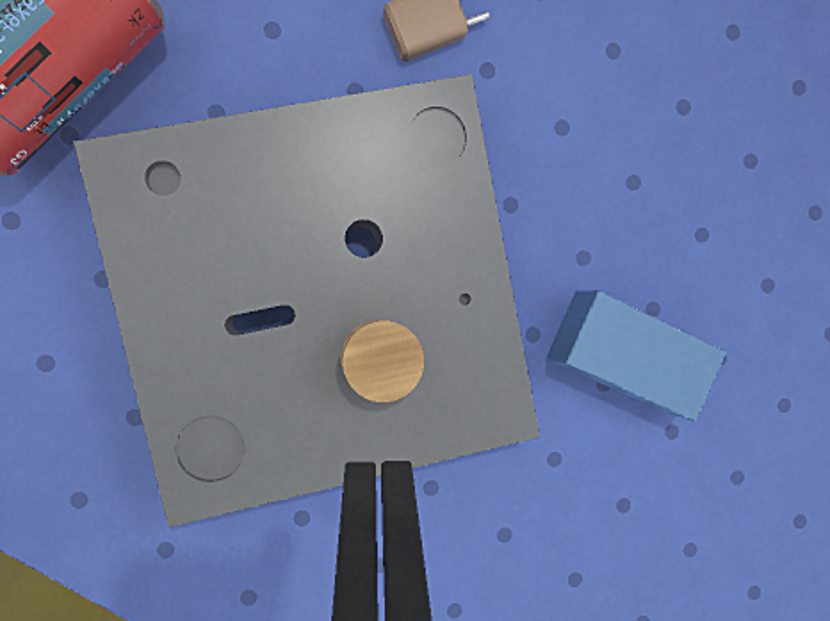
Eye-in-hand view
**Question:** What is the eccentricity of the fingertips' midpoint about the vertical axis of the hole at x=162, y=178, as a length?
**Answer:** About 14 centimetres

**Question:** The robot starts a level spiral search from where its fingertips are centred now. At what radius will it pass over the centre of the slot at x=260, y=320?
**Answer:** About 5 centimetres

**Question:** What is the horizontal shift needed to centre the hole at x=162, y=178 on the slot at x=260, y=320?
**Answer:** About 9 centimetres

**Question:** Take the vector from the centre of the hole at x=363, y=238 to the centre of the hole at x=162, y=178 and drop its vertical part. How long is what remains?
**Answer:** About 11 centimetres

